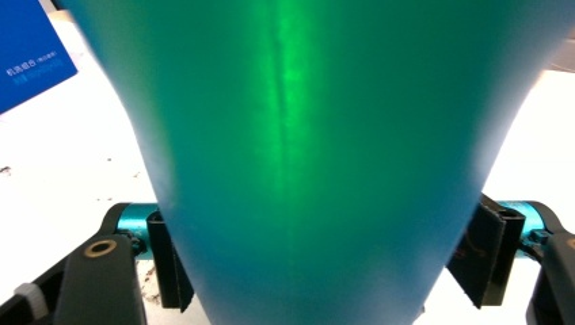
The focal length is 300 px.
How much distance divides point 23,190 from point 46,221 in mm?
42

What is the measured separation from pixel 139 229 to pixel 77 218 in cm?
14.4

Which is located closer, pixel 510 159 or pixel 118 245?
pixel 118 245

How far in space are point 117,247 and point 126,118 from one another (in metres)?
0.231

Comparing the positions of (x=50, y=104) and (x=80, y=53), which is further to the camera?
(x=80, y=53)

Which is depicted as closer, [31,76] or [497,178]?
[497,178]

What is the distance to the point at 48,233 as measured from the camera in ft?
0.576

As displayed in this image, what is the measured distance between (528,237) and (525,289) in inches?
3.85

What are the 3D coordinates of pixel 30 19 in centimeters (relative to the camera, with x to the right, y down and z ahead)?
(-23.8, -13.2, 27.2)

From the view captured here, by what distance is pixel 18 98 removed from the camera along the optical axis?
27.9cm

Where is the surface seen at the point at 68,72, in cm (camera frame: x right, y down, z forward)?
(-23.5, -9.7, 31.5)

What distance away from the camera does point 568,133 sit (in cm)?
22.4

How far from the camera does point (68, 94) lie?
294 millimetres

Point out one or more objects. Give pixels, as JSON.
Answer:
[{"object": "bottle", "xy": [305, 168]}]

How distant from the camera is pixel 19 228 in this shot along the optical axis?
0.180 metres

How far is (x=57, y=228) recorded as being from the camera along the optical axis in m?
0.179

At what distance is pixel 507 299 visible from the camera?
140mm

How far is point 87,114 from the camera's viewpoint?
26.6 centimetres
